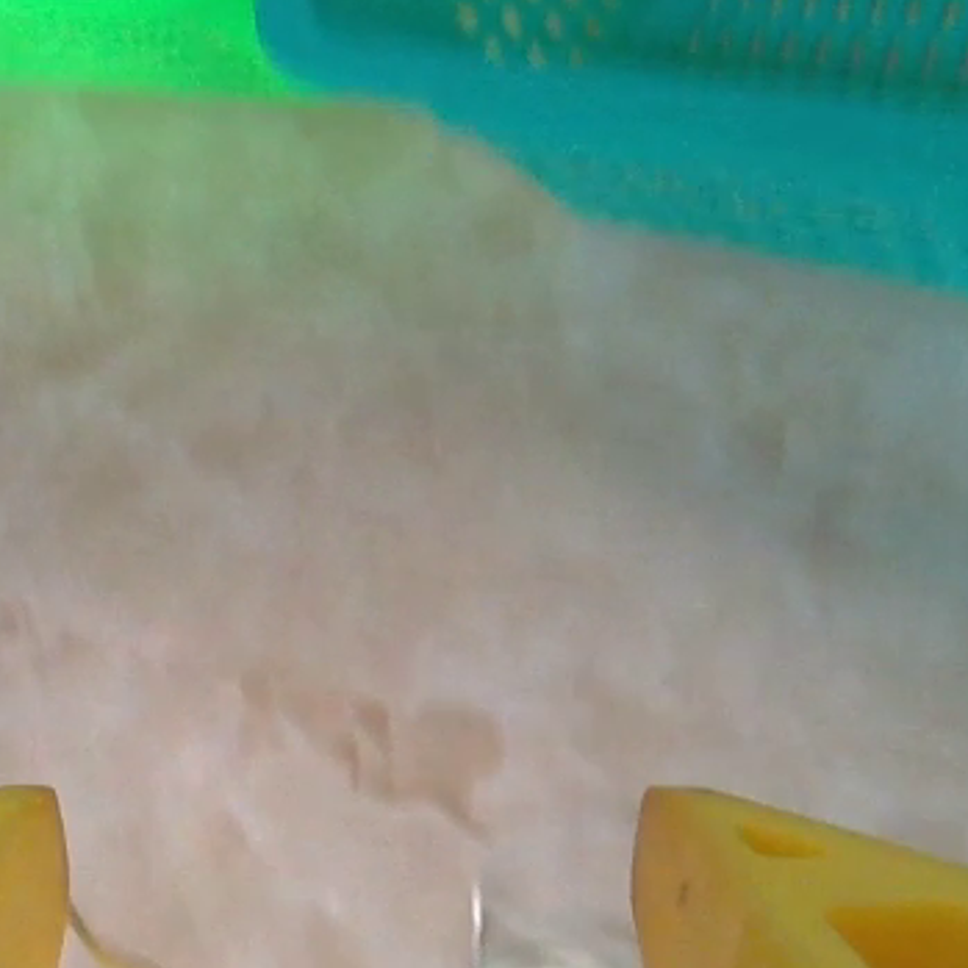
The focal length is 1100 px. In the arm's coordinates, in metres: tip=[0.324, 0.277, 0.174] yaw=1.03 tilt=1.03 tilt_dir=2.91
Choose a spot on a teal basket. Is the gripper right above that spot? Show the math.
Teal basket: pixel (839, 9)
Going straight down, the gripper lands at: (718, 948)
Gap right in the picture ≈ 0.072 m
Gap up in the picture ≈ 0.223 m
Picture right, in the arm's axes = (cos(yaw), sin(yaw)) = (cos(1.03), sin(1.03)) = (0.515, 0.857)
Picture up, in the arm's axes = (-sin(yaw), cos(yaw)) = (-0.857, 0.515)
Move = gap right × picture right + gap up × picture up = 0.072 × (0.515, 0.857) + 0.223 × (-0.857, 0.515) = (-0.154, 0.177) m
New position = tip + move = (0.324, 0.277) + (-0.154, 0.177) = (0.170, 0.454) m
Length of the move = √((-0.154)² + 0.177²) = 0.235 m
Lined up (within 0.02 m)? 0.235 ≥ 0.02, so no
